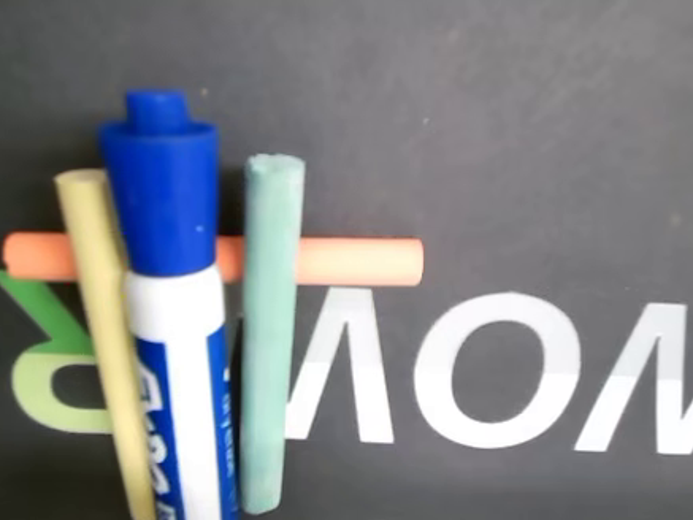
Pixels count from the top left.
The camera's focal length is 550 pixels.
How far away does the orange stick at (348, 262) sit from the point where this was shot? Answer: 10.8 cm
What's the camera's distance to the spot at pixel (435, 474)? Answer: 13.4 cm
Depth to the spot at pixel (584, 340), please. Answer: 12.6 cm
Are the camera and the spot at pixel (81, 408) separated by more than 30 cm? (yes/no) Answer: no
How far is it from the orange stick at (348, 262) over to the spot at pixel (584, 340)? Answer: 5.9 cm
